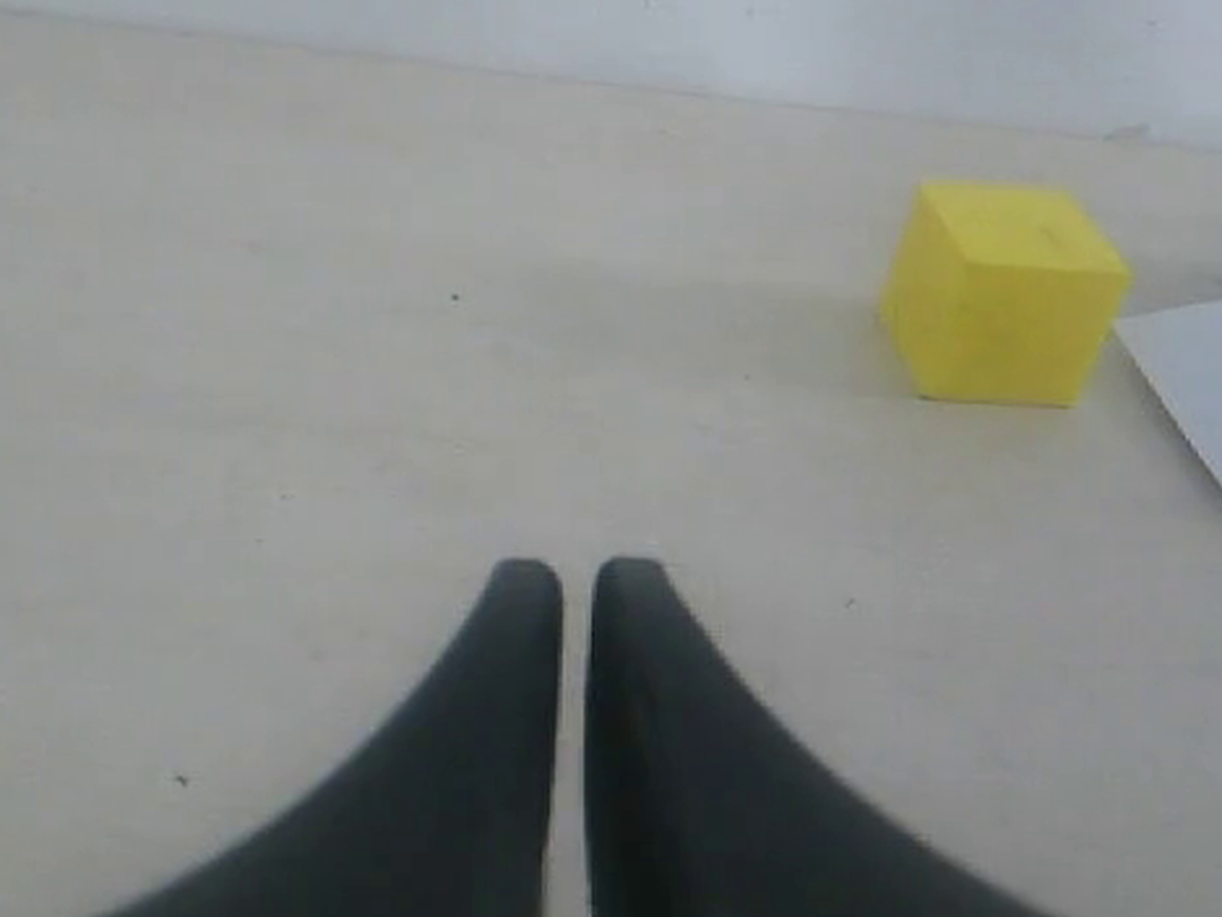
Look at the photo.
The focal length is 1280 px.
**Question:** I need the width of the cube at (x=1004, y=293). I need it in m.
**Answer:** Something like 0.088 m.

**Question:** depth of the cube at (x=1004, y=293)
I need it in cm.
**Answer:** Looks like 45.2 cm.

